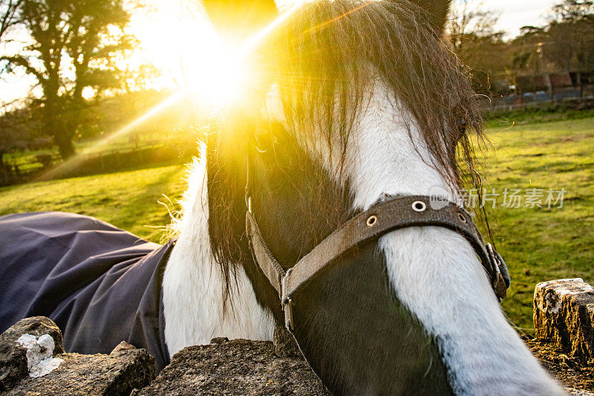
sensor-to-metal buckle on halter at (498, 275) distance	479 millimetres
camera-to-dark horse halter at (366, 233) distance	434 millimetres
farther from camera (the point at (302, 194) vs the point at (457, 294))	the point at (302, 194)
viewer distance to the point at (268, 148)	544 millimetres
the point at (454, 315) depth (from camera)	380 millimetres
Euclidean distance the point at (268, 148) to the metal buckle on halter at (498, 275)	275 millimetres
